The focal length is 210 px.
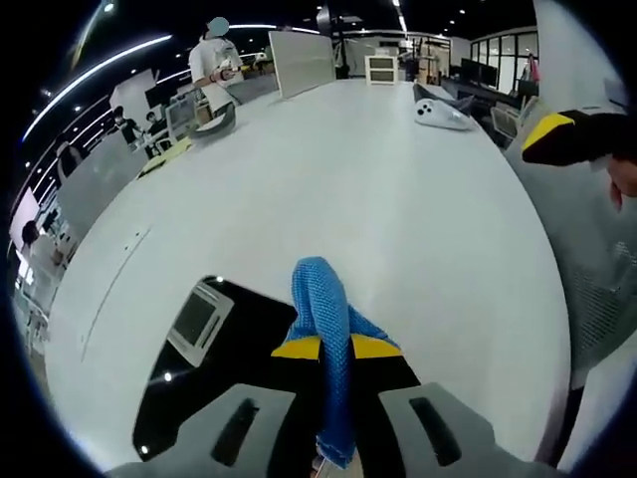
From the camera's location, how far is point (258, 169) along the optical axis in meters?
0.31

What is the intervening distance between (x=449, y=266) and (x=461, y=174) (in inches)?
6.61

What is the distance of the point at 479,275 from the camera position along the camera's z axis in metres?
0.15

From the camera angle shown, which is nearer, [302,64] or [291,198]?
[291,198]

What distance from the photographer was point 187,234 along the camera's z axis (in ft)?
0.76

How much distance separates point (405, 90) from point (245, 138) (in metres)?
0.80

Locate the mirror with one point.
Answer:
(214, 354)

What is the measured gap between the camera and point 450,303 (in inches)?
5.42

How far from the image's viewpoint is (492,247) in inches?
6.40

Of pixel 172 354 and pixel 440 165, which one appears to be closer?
pixel 172 354

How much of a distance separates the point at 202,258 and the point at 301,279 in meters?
0.14

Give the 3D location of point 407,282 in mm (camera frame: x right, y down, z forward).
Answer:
(61, 30, 155)

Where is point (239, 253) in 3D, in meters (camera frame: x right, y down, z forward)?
(-0.091, 0.010, 0.196)

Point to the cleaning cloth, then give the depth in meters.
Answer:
(324, 319), 0.106 meters

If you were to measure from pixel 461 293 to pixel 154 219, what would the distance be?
0.45 meters

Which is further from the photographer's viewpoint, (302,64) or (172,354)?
(302,64)

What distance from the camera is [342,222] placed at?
8.11 inches

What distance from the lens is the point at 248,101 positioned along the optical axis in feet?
3.54

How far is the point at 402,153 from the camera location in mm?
292
